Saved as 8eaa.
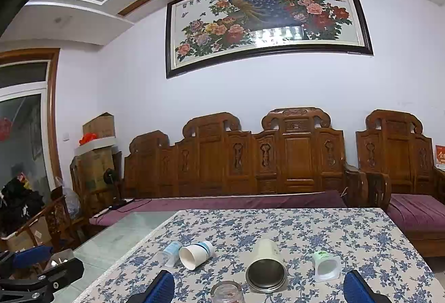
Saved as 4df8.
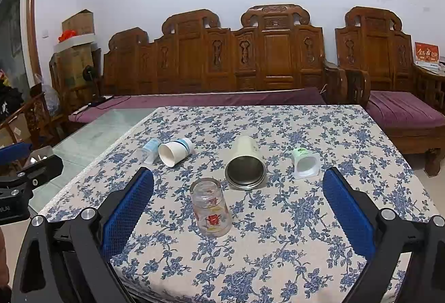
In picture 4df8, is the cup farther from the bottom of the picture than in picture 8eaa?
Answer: yes
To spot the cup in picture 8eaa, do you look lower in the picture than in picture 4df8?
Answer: yes
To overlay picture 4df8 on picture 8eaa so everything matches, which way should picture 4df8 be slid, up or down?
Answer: down
